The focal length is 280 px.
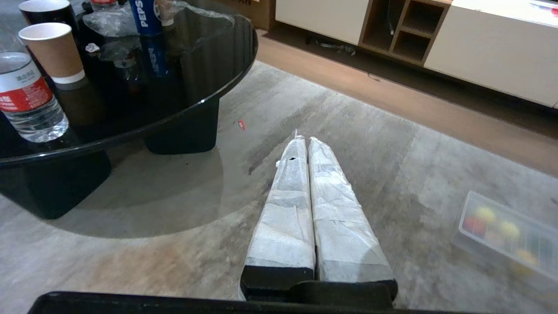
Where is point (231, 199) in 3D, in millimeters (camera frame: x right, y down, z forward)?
(-151, 123, 913)

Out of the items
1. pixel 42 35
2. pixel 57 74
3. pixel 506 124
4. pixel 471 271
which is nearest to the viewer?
pixel 42 35

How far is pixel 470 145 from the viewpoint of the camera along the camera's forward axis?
1188mm

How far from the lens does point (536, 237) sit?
0.821 m

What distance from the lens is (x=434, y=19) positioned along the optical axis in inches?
56.11

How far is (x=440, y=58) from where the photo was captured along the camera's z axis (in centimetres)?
139.8

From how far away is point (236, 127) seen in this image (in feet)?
3.844

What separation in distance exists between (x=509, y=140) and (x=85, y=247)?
1.658m

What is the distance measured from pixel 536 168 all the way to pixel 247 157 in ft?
3.783

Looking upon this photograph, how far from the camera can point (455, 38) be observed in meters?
1.306

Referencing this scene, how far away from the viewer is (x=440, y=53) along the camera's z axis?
1380 millimetres

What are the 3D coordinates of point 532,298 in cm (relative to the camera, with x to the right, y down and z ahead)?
(68.1, 36.4, 75.0)

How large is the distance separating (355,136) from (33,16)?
40.73 inches

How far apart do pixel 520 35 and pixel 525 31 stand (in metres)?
0.019

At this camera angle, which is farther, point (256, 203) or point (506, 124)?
point (506, 124)

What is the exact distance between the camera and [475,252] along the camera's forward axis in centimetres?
83.3

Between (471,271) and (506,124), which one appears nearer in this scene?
(471,271)
